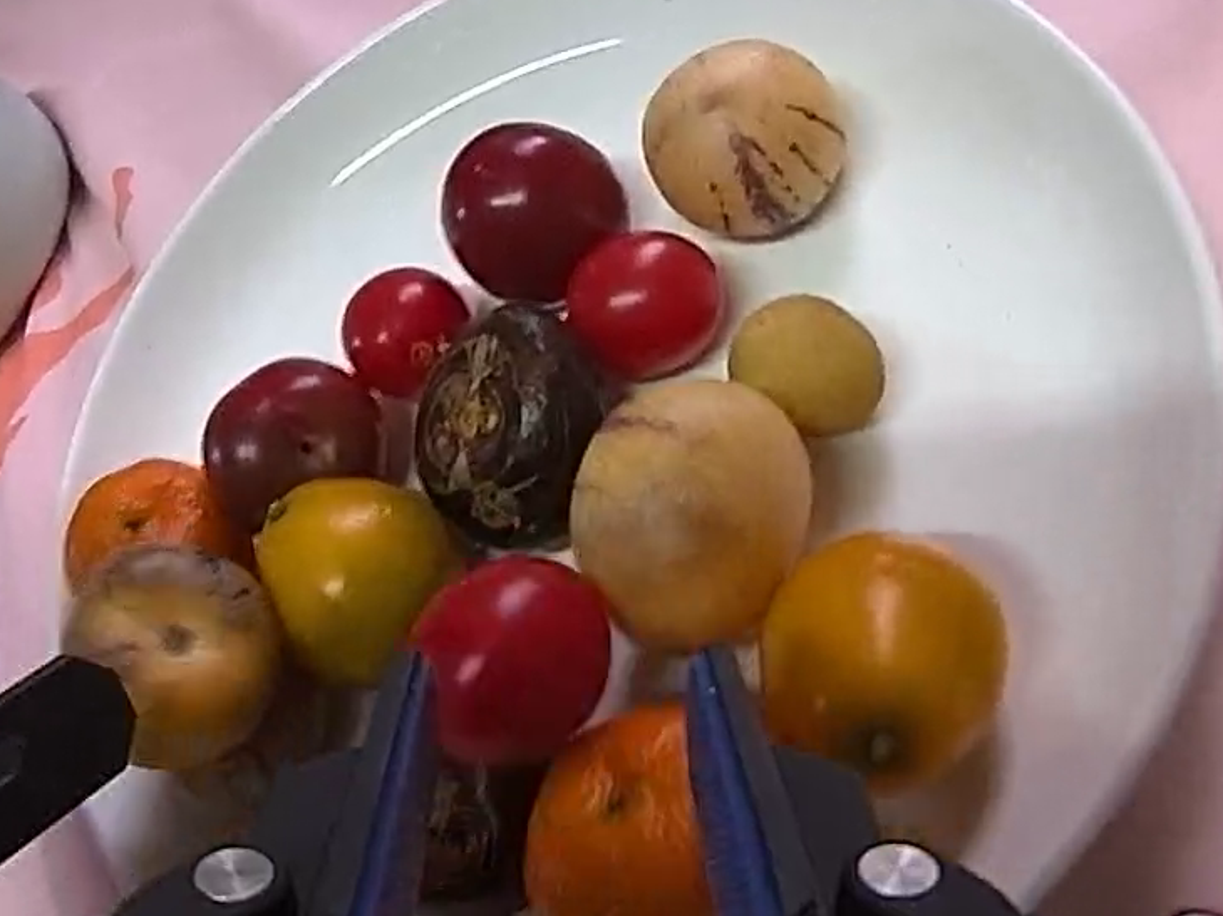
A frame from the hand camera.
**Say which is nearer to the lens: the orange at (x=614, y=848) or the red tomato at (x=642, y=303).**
The orange.

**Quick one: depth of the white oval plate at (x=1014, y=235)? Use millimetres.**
186 millimetres.

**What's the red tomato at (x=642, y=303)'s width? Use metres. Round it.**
0.03 metres.

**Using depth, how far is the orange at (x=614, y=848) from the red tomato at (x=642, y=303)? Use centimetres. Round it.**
10 centimetres.

